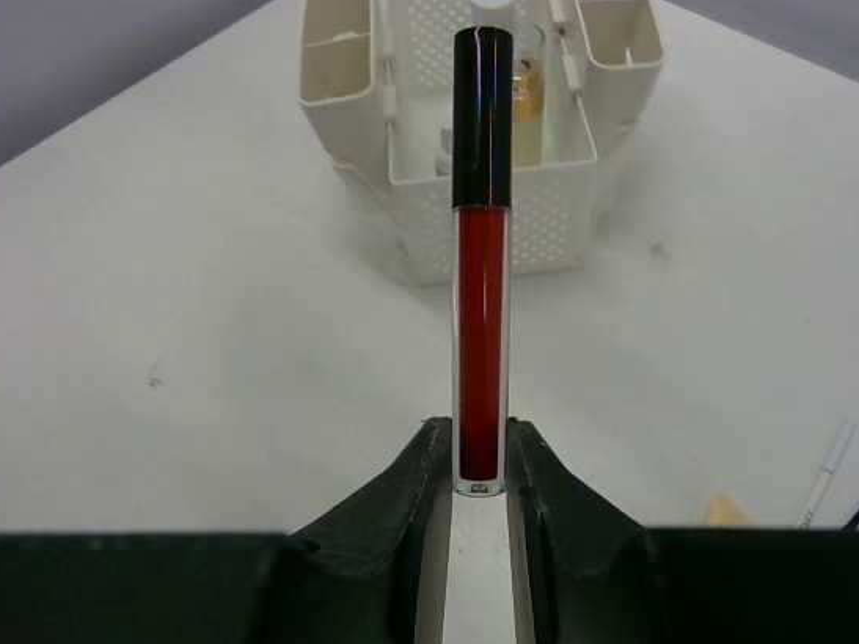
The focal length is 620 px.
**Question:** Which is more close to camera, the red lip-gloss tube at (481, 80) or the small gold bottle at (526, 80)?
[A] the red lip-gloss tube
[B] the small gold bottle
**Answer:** A

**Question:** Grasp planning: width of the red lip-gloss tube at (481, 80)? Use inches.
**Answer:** 0.5 inches

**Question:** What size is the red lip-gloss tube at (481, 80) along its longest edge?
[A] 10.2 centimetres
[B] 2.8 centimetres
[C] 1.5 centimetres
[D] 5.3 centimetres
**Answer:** A

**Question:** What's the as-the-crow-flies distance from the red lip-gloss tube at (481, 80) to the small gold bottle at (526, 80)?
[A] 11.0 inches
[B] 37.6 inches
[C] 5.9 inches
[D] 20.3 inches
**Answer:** A

